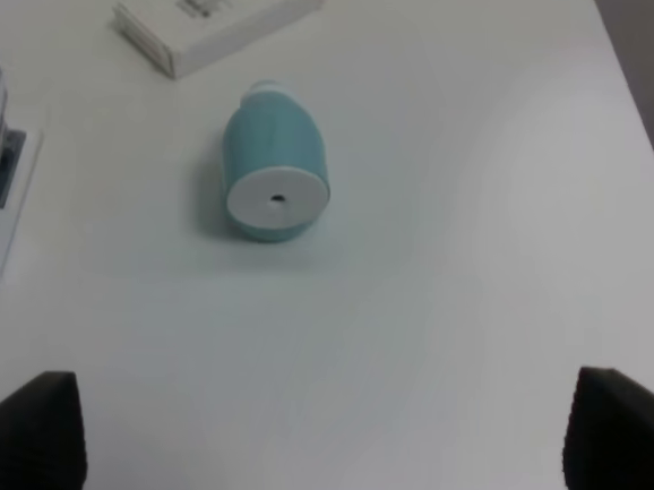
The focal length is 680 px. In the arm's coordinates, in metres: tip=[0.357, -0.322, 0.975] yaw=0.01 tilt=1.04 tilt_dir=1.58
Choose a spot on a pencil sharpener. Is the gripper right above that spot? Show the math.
Pencil sharpener: pixel (275, 177)
Where the gripper would land: below the picture
Offset right in the picture ≈ -0.023 m
Offset up in the picture ≈ 0.212 m
Picture right, in the arm's axes = (cos(yaw), sin(yaw)) = (cos(0.01), sin(0.01)) = (1.000, 0.010)
Picture up, in the arm's axes = (-sin(yaw), cos(yaw)) = (-0.010, 1.000)
Move = offset right × picture right + offset up × picture up = -0.023 × (1.000, 0.010) + 0.212 × (-0.010, 1.000) = (-0.025, 0.212) m
New position = tip + move = (0.357, -0.322) + (-0.025, 0.212) = (0.332, -0.110) m
Distance to move = √((-0.025)² + 0.212²) = 0.213 m
Lined up (within 0.02 m)? 0.213 ≥ 0.02, so no
